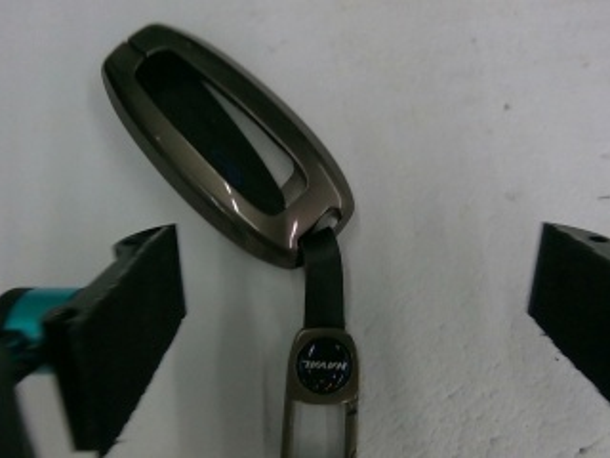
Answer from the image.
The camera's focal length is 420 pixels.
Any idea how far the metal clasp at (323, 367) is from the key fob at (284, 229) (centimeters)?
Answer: ~4 centimetres
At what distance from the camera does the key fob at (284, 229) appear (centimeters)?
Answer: ~12 centimetres
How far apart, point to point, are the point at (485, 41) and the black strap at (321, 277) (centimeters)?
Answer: ~10 centimetres
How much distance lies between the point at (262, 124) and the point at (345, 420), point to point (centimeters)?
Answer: ~9 centimetres
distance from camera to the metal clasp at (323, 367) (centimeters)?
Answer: ~11 centimetres
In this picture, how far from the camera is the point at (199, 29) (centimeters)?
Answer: ~14 centimetres
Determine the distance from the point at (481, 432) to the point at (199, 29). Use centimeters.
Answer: ~16 centimetres
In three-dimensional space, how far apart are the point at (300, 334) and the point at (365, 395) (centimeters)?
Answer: ~3 centimetres
